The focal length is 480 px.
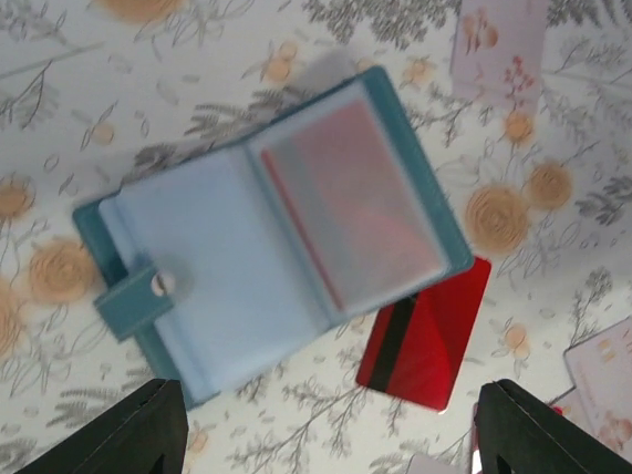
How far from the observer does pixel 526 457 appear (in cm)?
7.6

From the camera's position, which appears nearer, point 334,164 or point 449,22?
point 334,164

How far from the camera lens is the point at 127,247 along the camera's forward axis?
201mm

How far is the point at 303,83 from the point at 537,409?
20.1 centimetres

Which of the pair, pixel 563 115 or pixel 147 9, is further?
pixel 563 115

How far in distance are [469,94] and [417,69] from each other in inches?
1.29

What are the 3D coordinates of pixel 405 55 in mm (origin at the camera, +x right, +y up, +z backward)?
(48, 97, -255)

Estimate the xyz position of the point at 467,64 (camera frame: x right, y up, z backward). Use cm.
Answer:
(8.4, 9.5, -26.0)

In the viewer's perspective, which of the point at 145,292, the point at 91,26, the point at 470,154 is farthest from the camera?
the point at 470,154

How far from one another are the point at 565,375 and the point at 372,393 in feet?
0.381

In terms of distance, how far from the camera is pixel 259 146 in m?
0.224

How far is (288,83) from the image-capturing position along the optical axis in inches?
9.45

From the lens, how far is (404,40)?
0.837ft

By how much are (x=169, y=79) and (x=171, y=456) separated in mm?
183

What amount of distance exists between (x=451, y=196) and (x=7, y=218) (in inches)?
8.41

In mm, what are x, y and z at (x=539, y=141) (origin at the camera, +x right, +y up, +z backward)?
(129, 55, -271)

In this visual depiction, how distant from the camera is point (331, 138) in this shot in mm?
214

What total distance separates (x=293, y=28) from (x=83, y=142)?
0.116 metres

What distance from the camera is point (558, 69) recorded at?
0.906 ft

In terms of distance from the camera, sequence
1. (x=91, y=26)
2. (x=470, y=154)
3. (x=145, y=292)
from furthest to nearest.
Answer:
(x=470, y=154)
(x=91, y=26)
(x=145, y=292)

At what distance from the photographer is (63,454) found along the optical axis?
65 mm

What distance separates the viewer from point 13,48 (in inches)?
8.37
